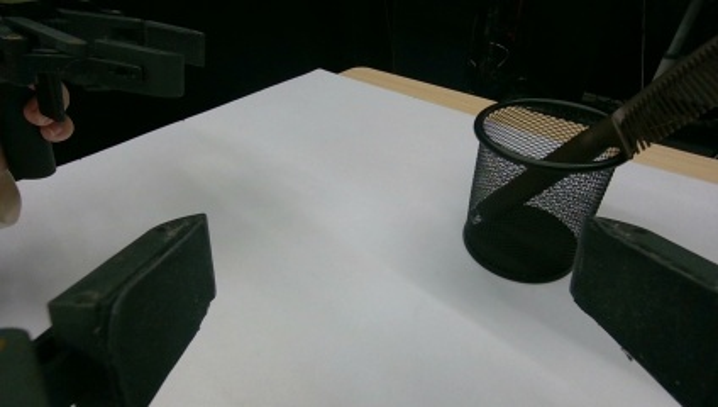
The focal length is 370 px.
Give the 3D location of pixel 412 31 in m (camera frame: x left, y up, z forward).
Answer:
(-0.224, 0.707, 1.517)

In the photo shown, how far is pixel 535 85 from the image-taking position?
1819 millimetres

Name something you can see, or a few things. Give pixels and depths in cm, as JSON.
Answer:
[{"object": "cup", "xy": [542, 195], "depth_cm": 20.9}]

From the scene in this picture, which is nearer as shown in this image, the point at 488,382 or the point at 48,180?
the point at 488,382

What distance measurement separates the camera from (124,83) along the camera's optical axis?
0.632ft

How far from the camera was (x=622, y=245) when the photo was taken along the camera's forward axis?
0.073 meters

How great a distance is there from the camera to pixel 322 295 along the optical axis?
25.5 centimetres

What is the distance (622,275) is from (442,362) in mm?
160

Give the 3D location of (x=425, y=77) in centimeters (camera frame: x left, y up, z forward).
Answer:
(-29.9, 55.4, 162.4)

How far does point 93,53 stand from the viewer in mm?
184

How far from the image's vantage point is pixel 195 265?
0.254 feet

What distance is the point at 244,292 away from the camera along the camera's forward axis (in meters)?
0.262

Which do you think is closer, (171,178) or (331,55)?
(171,178)

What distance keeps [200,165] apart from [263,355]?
0.810 feet

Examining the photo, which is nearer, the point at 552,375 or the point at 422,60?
the point at 552,375

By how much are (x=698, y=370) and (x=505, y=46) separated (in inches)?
82.06

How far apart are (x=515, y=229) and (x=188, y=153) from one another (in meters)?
0.354

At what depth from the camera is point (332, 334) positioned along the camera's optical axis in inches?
9.12
